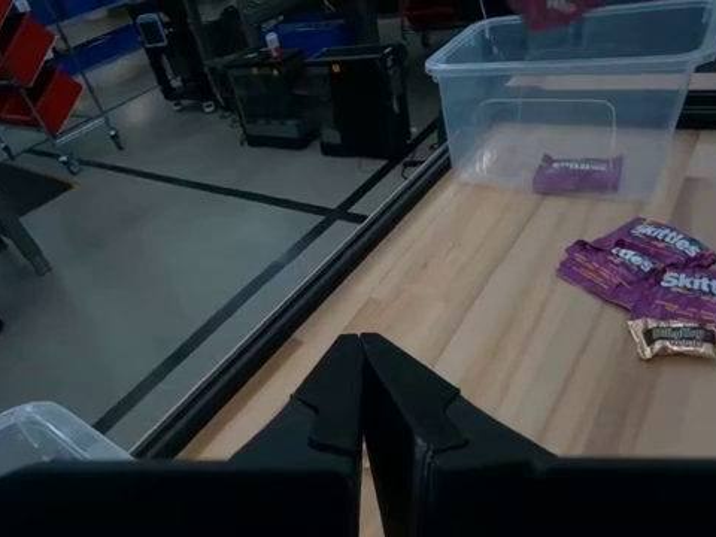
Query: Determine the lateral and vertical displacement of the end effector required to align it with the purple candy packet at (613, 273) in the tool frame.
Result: right by 24.6 centimetres and down by 8.4 centimetres
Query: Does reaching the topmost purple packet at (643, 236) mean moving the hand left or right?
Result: right
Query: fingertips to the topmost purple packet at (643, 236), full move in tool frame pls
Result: right by 28.7 centimetres, down by 6.0 centimetres and forward by 31.8 centimetres
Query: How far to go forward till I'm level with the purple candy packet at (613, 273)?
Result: 28.6 centimetres
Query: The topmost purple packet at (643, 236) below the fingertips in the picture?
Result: no
